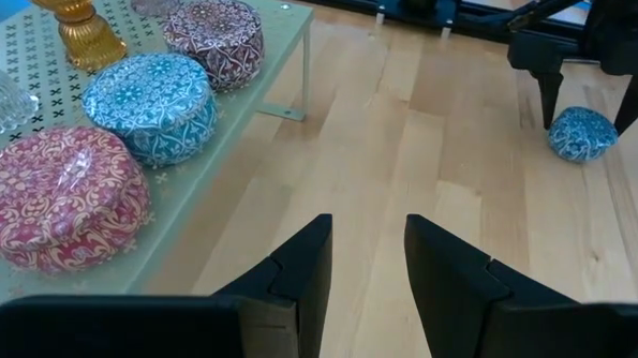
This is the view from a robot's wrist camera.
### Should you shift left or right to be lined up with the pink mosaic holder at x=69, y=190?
Going by the photo, left.

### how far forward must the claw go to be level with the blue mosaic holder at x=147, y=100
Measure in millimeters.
80 millimeters forward.

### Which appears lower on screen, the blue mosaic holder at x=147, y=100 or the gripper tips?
The gripper tips are lower in the photo.

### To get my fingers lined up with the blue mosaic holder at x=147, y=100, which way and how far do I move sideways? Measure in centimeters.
Estimate: 10.6 centimeters to the left.

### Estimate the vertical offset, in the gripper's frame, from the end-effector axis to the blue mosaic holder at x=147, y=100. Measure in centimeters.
It's 2.8 centimeters up.

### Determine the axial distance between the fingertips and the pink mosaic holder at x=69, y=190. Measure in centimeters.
About 3.3 centimeters along the axis.

